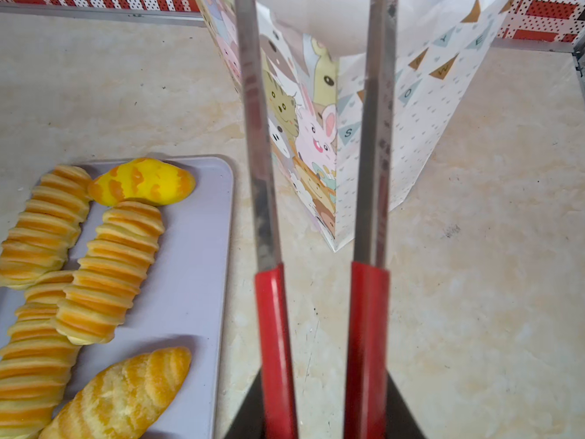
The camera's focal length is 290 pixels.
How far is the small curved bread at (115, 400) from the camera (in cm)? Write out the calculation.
True size ≈ 6.7 cm
Opposite edges: (93, 378), (145, 430)
Size in pixels = sqrt((145 - 93)^2 + (430 - 378)^2) = 74 px
Depth = focal length * true size / size in pixels = 290 * 6.7 / 74 = 26.3 cm
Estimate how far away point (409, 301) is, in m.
0.34
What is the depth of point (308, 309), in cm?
33.6
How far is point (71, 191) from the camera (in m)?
0.36
